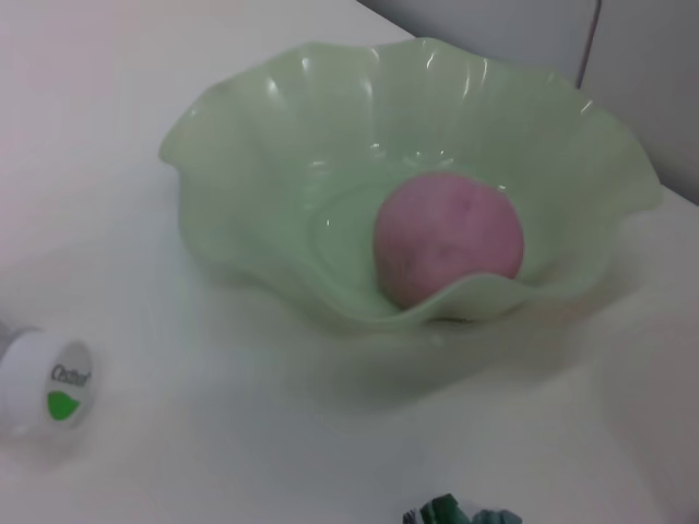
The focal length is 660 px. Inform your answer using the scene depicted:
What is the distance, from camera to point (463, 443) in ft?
0.805

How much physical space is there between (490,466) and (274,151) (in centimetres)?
19.6

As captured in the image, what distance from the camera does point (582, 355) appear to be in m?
0.279

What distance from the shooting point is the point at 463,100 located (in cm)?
37.1

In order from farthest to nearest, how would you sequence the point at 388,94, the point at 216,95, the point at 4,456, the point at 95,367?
the point at 388,94 > the point at 216,95 > the point at 95,367 > the point at 4,456

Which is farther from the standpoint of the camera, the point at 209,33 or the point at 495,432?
the point at 209,33

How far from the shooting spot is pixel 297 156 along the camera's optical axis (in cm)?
35.9

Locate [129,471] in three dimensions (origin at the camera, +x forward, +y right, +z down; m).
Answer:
(0.235, -0.080, 0.073)

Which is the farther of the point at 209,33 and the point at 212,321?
the point at 209,33

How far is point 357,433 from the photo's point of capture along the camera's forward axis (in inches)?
9.75

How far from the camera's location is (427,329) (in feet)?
0.947

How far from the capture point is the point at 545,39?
0.427 meters

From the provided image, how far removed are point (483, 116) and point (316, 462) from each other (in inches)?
8.55

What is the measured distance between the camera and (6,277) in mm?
309

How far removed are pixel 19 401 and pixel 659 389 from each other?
0.770 feet

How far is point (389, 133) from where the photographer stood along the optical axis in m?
0.375

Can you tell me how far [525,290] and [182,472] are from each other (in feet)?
0.446

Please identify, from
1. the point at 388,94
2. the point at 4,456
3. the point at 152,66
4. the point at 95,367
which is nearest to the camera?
the point at 4,456

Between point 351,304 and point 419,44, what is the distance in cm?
16.5

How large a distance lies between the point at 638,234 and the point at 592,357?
0.095 meters

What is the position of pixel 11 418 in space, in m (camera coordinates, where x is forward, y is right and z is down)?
(0.218, -0.113, 0.051)

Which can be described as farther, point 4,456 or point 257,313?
point 257,313

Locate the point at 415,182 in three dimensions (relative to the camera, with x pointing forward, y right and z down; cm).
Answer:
(28.2, 2.5, -3.5)
